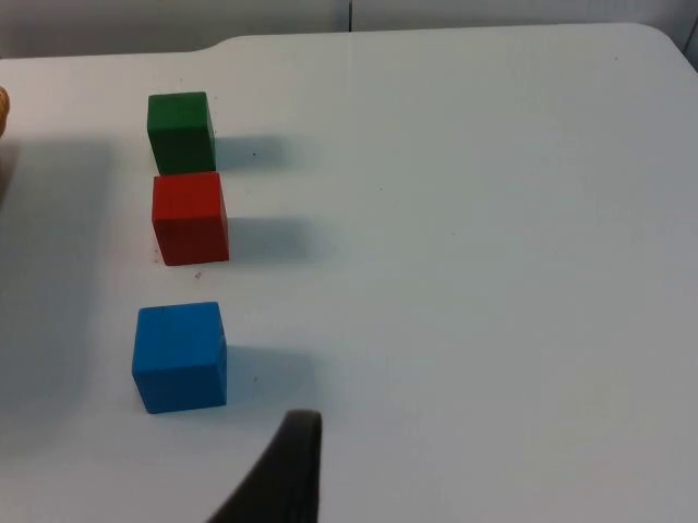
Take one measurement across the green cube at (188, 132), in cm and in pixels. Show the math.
Actual span ≈ 5.1 cm
Edge pixels: (149, 135), (212, 131)
Span in the image = √((212 − 149)² + (135 − 131)²) = 63 px
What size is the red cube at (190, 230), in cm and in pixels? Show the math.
Actual span ≈ 6.8 cm
Edge pixels: (185, 175), (193, 263)
Span in the image = √((193 − 185)² + (263 − 175)²) = 88 px
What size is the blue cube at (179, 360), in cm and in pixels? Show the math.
Actual span ≈ 6.8 cm
Edge pixels: (174, 305), (184, 410)
Span in the image = √((184 − 174)² + (410 − 305)²) = 105 px
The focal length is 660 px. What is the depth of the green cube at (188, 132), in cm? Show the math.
Depth = focal length × actual span ÷ span in the image = 660 × 5.1 ÷ 63 = 53.4 cm
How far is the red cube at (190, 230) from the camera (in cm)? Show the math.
Depth = focal length × actual span ÷ span in the image = 660 × 6.8 ÷ 88 = 51.0 cm
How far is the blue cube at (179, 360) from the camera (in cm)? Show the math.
Depth = focal length × actual span ÷ span in the image = 660 × 6.8 ÷ 105 = 42.7 cm
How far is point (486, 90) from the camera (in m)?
0.684
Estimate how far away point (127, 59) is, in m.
0.710
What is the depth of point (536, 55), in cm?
73.1
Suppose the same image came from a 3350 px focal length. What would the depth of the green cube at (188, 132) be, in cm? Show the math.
Depth = focal length × actual span ÷ span in the image = 3350 × 5.1 ÷ 63 = 271.2 cm
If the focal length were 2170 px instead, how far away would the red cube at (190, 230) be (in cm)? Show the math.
Depth = focal length × actual span ÷ span in the image = 2170 × 6.8 ÷ 88 = 167.7 cm
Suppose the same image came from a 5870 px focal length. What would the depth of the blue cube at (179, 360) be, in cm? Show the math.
Depth = focal length × actual span ÷ span in the image = 5870 × 6.8 ÷ 105 = 380.2 cm
